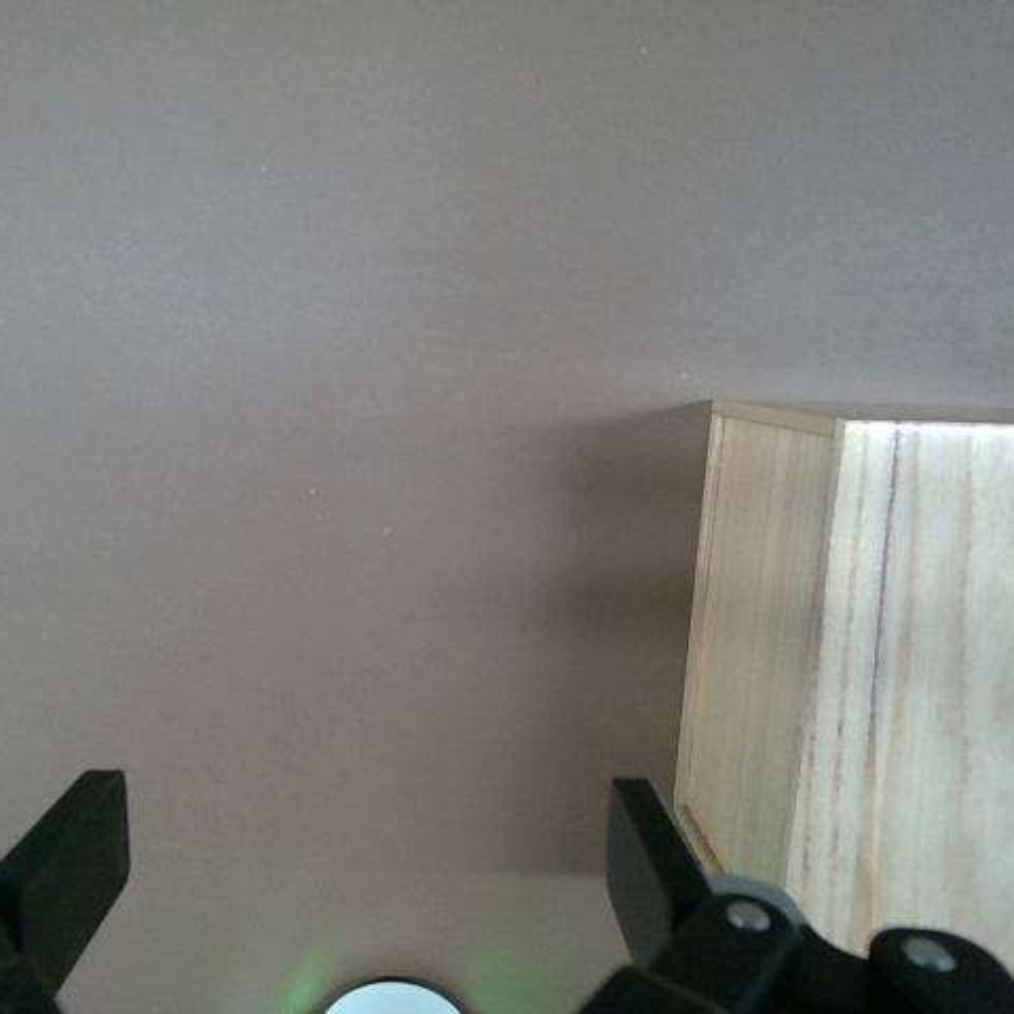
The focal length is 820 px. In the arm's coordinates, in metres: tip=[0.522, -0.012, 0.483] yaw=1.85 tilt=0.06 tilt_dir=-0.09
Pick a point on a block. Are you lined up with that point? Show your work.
Block: pixel (886, 750)
Spot straight below the gripper: (421, 505)
Offset right in the image ≈ 0.263 m
Offset up in the image ≈ -0.116 m
Image right, in the arm's axes = (cos(yaw), sin(yaw)) = (cos(1.85), sin(1.85)) = (-0.276, 0.961)
Image up, in the arm's axes = (-sin(yaw), cos(yaw)) = (-0.961, -0.276)
Move = offset right · image right + offset up · image up = 0.263 · (-0.276, 0.961) + (-0.116) · (-0.961, -0.276) = (0.039, 0.285) m
Goal = tip + move = (0.522, -0.012) + (0.039, 0.285) = (0.561, 0.273) m
Distance to move = √(0.039² + 0.285²) = 0.288 m
Lined up (within 0.02 m)? 0.288 ≥ 0.02, so no
